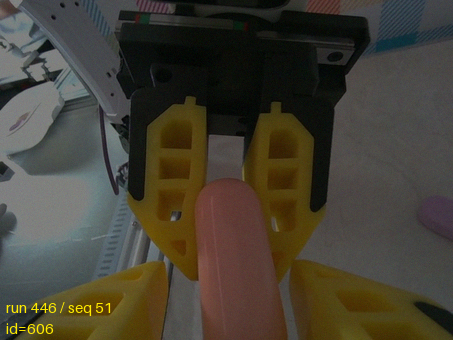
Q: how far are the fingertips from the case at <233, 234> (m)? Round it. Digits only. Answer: 0.02
